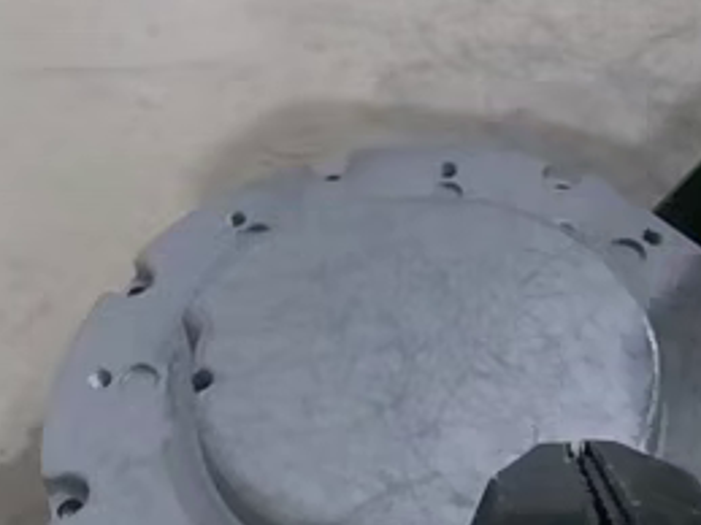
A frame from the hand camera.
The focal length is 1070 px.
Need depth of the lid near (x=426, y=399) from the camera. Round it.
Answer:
0.12 m
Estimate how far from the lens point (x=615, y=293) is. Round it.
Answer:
0.13 m
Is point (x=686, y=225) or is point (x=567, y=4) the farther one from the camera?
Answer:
Point (x=567, y=4)
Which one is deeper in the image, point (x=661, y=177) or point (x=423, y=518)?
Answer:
Point (x=661, y=177)
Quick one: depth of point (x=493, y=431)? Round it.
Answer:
0.12 m
